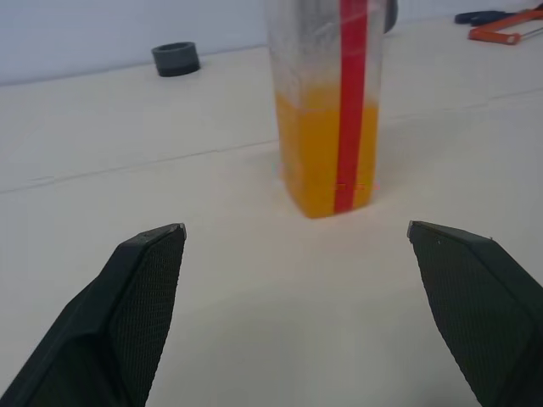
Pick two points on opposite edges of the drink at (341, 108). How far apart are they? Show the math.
Actual size ≈ 5.7 cm
Endpoints: (276, 108), (378, 108)
Size in the image = 378 - 276 = 102 px
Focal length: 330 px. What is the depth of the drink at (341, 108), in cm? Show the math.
Depth = focal length · actual size / size in the image = 330 · 5.7 / 102 = 18.4 cm
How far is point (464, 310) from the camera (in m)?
0.074
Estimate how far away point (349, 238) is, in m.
0.180
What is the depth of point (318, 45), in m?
0.145
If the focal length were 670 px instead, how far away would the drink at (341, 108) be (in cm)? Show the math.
Depth = focal length · actual size / size in the image = 670 · 5.7 / 102 = 37.4 cm
